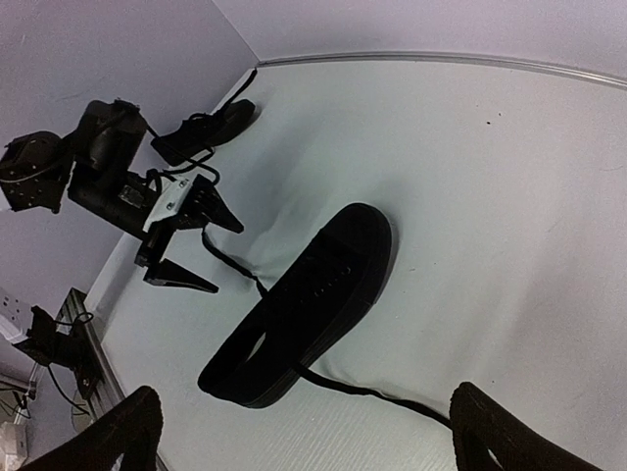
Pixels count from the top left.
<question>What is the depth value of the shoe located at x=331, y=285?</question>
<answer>It's 0.319 metres away.</answer>
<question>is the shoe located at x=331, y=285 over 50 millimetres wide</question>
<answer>yes</answer>
